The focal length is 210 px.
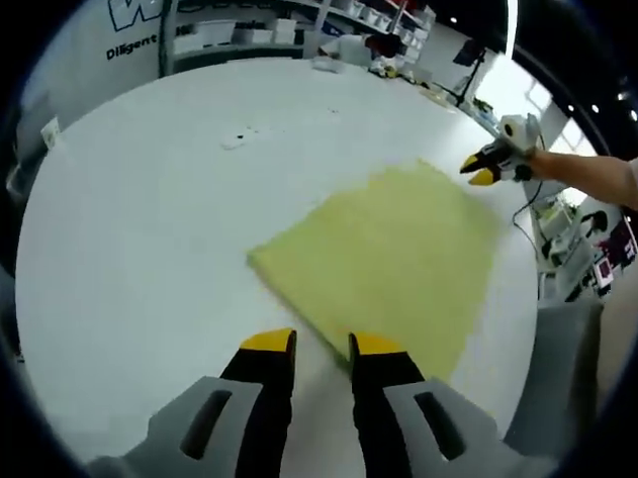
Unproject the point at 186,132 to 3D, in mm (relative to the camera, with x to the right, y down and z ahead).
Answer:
(-209, -166, 261)

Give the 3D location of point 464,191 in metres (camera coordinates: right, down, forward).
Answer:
(0.297, -0.097, 0.359)

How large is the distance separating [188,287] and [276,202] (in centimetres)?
12.3

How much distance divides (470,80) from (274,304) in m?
2.350

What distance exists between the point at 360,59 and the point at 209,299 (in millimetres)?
1668

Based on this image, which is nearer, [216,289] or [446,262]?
[216,289]

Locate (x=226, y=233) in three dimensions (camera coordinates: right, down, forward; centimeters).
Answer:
(-8.5, -0.5, 18.7)

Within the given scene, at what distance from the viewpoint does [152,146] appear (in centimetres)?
23.0

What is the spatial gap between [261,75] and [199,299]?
638 millimetres

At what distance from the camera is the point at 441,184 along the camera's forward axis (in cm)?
33.6

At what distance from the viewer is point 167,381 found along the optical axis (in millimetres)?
103

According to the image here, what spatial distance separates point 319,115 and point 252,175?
0.743 ft

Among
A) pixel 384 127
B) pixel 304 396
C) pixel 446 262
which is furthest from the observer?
pixel 384 127

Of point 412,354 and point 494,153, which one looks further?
point 494,153

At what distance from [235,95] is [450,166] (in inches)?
20.05

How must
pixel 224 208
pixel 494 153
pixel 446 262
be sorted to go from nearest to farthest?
pixel 224 208
pixel 446 262
pixel 494 153

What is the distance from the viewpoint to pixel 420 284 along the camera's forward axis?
8.06 inches

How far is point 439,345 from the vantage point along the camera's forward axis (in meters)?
0.170

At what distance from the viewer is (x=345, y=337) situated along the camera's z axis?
0.523ft

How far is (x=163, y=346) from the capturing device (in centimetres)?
11.8

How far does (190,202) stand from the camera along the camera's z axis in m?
0.195

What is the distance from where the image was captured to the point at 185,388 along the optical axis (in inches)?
4.17

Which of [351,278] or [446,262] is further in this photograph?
[446,262]
